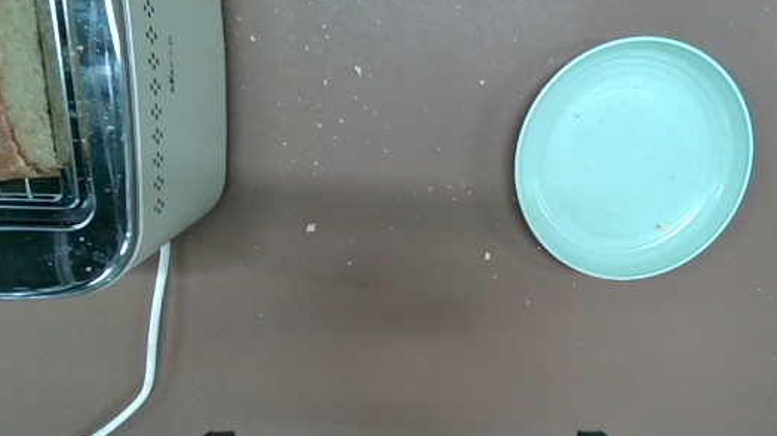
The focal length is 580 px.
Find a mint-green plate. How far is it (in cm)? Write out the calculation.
Position in the image: (636, 146)
Endpoints: (545, 247), (722, 70)
Size in pixels = √((722 - 545)² + (247 - 70)²) = 250 px
Real size ≈ 19.9 cm
Distance = focal length · real size / size in pixels = 580 · 19.9 / 250 = 46.2 cm
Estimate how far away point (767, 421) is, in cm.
57.0
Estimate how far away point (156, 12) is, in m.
0.304
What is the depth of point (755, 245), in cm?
51.7
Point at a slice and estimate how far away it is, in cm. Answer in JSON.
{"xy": [11, 137], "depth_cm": 23.8}
